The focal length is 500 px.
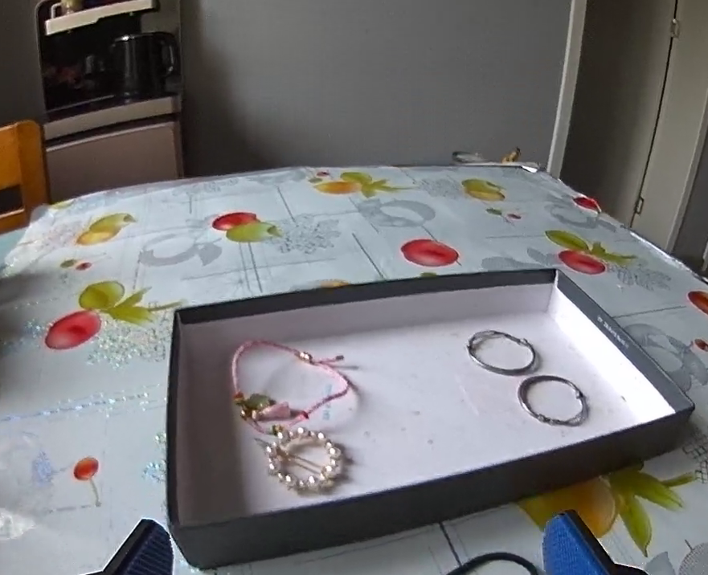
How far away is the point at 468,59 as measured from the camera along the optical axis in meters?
1.50

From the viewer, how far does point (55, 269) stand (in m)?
0.46

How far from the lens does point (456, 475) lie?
20.2 centimetres

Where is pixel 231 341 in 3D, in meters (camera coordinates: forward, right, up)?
(0.331, -0.083, -0.035)

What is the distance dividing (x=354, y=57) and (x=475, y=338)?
130.5 centimetres

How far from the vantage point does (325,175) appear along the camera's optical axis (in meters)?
0.69

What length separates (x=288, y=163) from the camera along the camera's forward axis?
4.997 ft

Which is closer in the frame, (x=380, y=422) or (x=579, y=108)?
(x=380, y=422)

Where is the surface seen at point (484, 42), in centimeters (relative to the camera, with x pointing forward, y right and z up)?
(147.7, 41.9, 83.7)

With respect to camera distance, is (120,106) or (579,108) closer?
(120,106)

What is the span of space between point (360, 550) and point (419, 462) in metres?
0.06

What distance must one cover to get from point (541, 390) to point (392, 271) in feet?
0.60

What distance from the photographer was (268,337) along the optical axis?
33.8 centimetres

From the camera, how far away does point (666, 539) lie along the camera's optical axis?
20.6 centimetres

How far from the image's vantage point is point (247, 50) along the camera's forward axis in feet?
4.33

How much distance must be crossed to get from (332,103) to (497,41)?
0.60m

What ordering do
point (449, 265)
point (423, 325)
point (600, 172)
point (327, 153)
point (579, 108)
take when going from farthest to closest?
point (600, 172), point (579, 108), point (327, 153), point (449, 265), point (423, 325)
